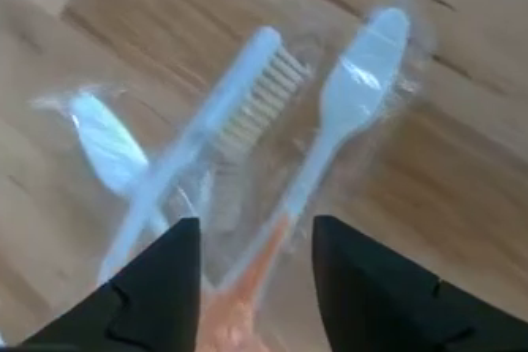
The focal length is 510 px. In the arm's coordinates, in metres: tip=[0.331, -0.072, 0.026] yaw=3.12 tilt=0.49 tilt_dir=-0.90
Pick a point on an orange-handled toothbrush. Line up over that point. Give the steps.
Orange-handled toothbrush: at (342, 122)
Spot straight below the gripper: (292, 214)
Gap right in the image ≈ 0.013 m
Gap up in the image ≈ 0.025 m
Image right, in the arm's axes = (cos(yaw), sin(yaw)) = (cos(3.12), sin(3.12)) = (-1.000, 0.022)
Image up, in the arm's axes = (-sin(yaw), cos(yaw)) = (-0.022, -1.000)
Move = gap right · image right + gap up · image up = 0.013 · (-1.000, 0.022) + 0.025 · (-0.022, -1.000) = (-0.014, -0.025) m
Target = tip + move = (0.331, -0.072) + (-0.014, -0.025) = (0.317, -0.097) m
Distance to move = √((-0.014)² + (-0.025)²) = 0.029 m
Lined up before the move (within 0.02 m)? 0.029 ≥ 0.02, so no
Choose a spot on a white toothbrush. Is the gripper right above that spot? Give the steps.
White toothbrush: at (206, 122)
Spot straight below the gripper: (292, 214)
Gap right in the image ≈ -0.025 m
Gap up in the image ≈ 0.025 m
Image right, in the arm's axes = (cos(yaw), sin(yaw)) = (cos(3.12), sin(3.12)) = (-1.000, 0.022)
Image up, in the arm's axes = (-sin(yaw), cos(yaw)) = (-0.022, -1.000)
Move = gap right · image right + gap up · image up = -0.025 · (-1.000, 0.022) + 0.025 · (-0.022, -1.000) = (0.024, -0.026) m
Target = tip + move = (0.331, -0.072) + (0.024, -0.026) = (0.355, -0.098) m
Distance to move = √(0.024² + (-0.026)²) = 0.035 m
Lined up (within 0.02 m)? 0.035 ≥ 0.02, so no
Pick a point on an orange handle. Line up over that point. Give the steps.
Orange handle: at (234, 325)
Spot straight below the gripper: (292, 214)
Gap right in the image ≈ -0.016 m
Gap up in the image ≈ -0.032 m
Image right, in the arm's axes = (cos(yaw), sin(yaw)) = (cos(3.12), sin(3.12)) = (-1.000, 0.022)
Image up, in the arm's axes = (-sin(yaw), cos(yaw)) = (-0.022, -1.000)
Move = gap right · image right + gap up · image up = -0.016 · (-1.000, 0.022) + (-0.032) · (-0.022, -1.000) = (0.017, 0.032) m
Target = tip + move = (0.331, -0.072) + (0.017, 0.032) = (0.348, -0.040) m
Distance to move = √(0.017² + 0.032²) = 0.036 m
Lined up before the move (within 0.02 m)? 0.036 ≥ 0.02, so no
